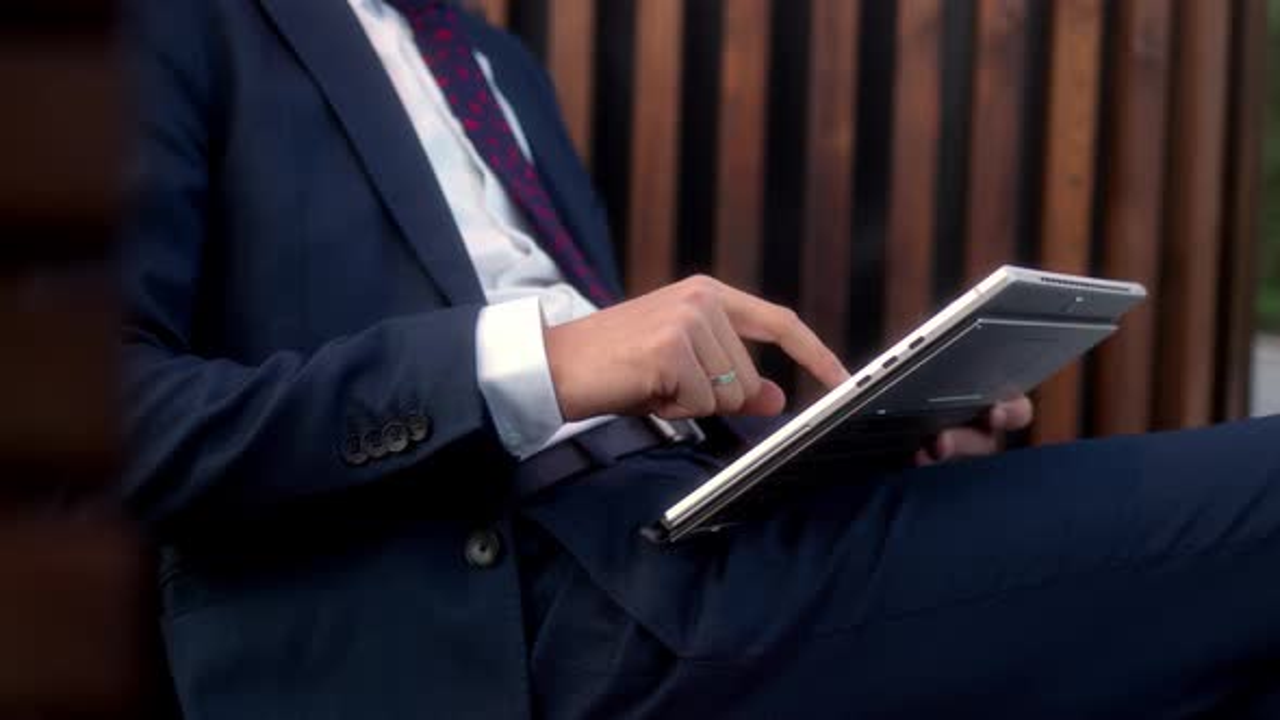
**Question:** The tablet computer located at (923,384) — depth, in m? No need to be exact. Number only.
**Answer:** 1.10

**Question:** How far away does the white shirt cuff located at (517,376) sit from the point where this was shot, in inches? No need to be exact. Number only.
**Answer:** 44

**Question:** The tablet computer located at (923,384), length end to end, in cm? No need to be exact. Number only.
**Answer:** 30

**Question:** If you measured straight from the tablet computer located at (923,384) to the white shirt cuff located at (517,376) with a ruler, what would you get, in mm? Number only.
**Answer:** 222

